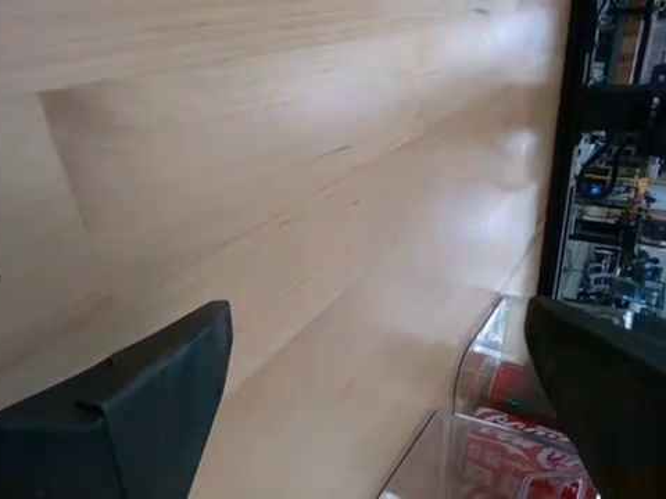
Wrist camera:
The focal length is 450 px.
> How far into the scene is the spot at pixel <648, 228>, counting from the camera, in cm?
427.2 cm
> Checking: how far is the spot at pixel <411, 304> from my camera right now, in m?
0.254 m
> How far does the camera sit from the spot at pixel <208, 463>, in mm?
141 mm
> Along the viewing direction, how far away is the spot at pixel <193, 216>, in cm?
11.9 cm
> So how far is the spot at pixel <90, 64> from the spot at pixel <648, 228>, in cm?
517.3 cm
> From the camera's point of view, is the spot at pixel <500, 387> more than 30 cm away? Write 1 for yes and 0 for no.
1
